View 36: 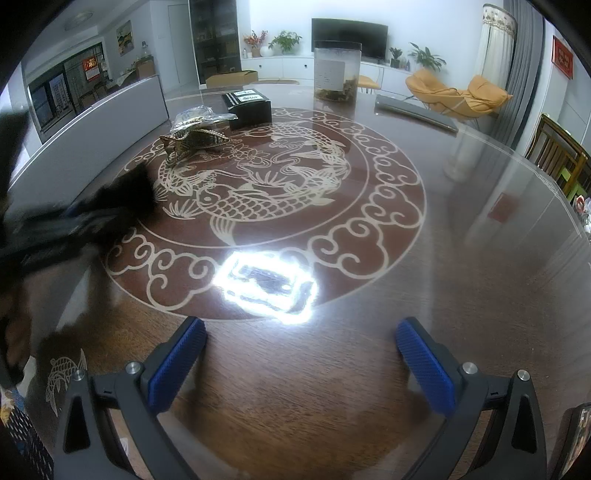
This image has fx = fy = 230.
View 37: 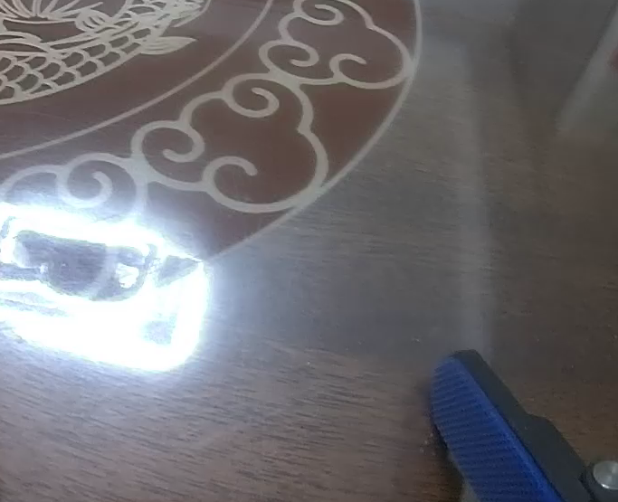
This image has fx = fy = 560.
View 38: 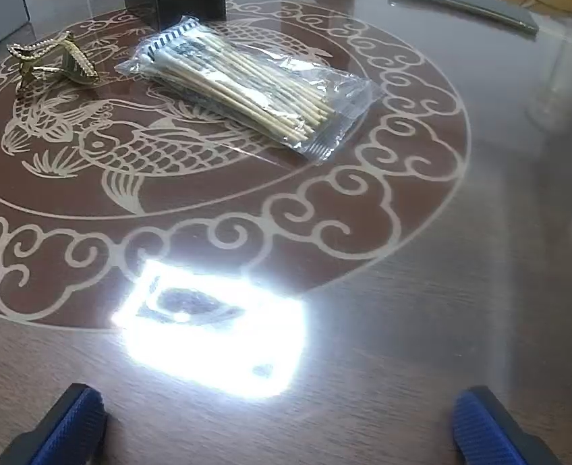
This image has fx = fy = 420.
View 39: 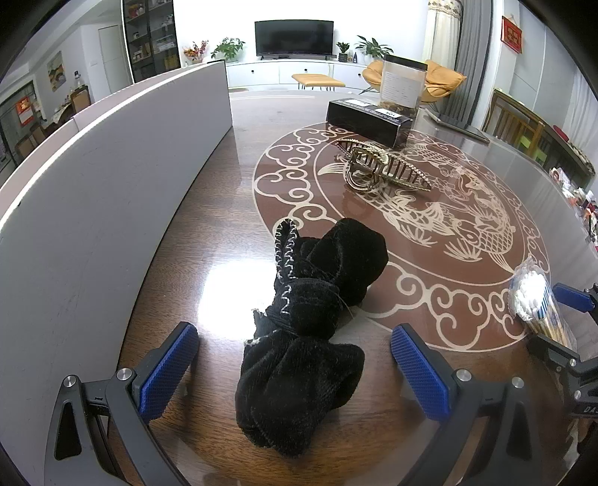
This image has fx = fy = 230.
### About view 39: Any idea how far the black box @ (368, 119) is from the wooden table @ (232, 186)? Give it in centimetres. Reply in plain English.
Approximately 18.9 cm.

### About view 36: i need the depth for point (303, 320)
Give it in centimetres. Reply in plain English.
About 11.7 cm from the camera.

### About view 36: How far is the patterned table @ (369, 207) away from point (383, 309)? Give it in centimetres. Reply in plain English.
Just about 8.3 cm.

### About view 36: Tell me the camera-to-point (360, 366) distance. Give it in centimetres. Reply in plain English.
Roughly 10.2 cm from the viewpoint.

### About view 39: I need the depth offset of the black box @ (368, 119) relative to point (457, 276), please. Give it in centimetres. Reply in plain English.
The gap is 10.1 cm.

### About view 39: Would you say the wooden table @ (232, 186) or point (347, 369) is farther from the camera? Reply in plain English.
The wooden table @ (232, 186), by depth.

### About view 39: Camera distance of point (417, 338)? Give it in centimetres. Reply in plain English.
Somewhere near 9.0 cm.

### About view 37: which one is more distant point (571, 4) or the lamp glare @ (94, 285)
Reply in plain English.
It's point (571, 4).

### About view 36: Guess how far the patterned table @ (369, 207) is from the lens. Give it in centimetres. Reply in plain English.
I'd say 16.8 cm.

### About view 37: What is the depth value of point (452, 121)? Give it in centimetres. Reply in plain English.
16.8 cm from the camera.

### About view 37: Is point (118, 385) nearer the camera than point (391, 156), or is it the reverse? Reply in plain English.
Point (118, 385), it seems.

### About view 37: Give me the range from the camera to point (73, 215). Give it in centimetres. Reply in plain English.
Looks like 12.9 cm.

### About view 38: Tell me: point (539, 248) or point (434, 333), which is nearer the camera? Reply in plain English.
Point (434, 333), it seems.

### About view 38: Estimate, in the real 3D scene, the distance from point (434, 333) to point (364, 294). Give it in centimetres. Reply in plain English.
They're about 2.7 cm apart.

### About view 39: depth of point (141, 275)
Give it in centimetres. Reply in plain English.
Its depth is about 13.0 cm.

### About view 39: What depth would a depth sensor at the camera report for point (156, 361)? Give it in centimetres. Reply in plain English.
Depth: 7.3 cm.

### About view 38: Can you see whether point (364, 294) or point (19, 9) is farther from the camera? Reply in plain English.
Point (19, 9) sits farther back.

